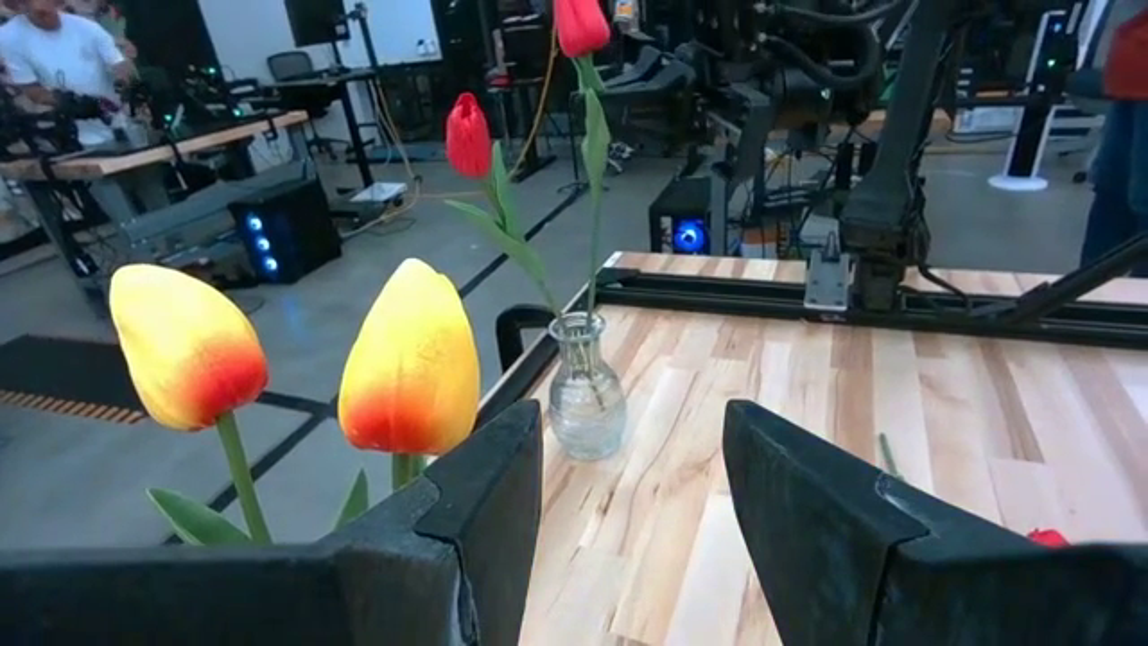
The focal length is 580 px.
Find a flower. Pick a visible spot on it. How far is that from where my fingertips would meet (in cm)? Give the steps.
Where the fingertips would meet: pixel (633, 430), depth: about 11.0 cm
Flower: pixel (189, 341), depth: about 14.4 cm
Forward = object depth - fingertip depth = 14.4 - 11.0 = 3.4 cm
Right of the fingertips: about -10.8 cm
Down from the fingertips: about -1.6 cm
Total distance = sqrt(forward^2 + right^2 + down^2) = sqrt(3.4^2 + (-10.8)^2 + (-1.6)^2) = 11.4 cm
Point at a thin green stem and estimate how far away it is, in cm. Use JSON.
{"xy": [228, 429], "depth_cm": 15.3}
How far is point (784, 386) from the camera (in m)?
0.623
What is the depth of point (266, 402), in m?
2.278
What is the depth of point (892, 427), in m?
0.548
